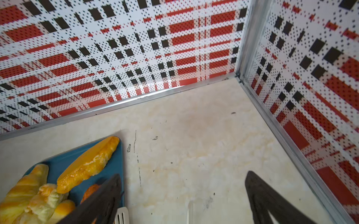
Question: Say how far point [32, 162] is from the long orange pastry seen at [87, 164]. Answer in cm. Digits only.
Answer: 24.9

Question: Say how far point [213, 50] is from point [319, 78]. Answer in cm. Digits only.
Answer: 26.4

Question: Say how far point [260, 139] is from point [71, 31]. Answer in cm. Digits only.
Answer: 52.0

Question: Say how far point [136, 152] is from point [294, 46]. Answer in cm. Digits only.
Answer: 44.7

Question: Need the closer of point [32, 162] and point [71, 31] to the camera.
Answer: point [71, 31]

